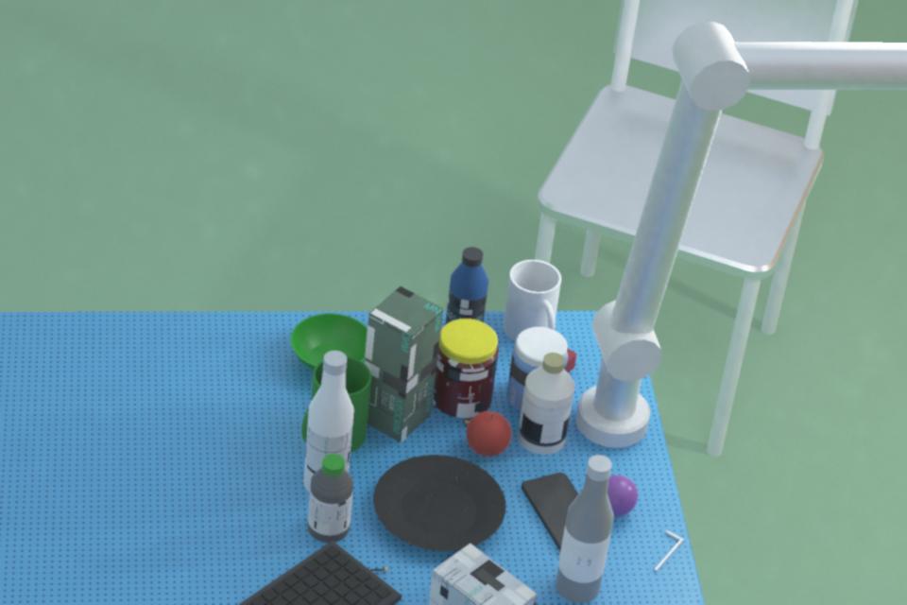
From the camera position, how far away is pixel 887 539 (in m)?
4.37

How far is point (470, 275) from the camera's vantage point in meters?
3.47

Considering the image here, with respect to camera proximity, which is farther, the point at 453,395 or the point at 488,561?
the point at 453,395

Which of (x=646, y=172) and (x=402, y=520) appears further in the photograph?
(x=646, y=172)

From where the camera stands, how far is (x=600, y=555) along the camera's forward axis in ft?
10.30

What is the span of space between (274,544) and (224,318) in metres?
0.46

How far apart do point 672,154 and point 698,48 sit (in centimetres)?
15.8

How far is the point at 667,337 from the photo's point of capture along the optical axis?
4731mm

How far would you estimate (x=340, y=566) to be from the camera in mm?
3179

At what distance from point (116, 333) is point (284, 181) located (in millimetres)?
1520

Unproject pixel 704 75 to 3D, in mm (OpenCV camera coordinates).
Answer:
(313, -283, 3009)

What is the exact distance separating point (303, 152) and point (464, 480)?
6.088 ft

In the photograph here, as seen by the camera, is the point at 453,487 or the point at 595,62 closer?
the point at 453,487

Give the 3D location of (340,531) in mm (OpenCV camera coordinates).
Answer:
(-151, 306, 3225)

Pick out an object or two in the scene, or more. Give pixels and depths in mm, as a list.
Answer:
- bowl (328, 337): 3527 mm
- ball (622, 494): 3281 mm

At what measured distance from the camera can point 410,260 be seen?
4836 millimetres

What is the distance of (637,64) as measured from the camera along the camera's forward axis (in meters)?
5.42

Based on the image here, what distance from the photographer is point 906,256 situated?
498.8 cm
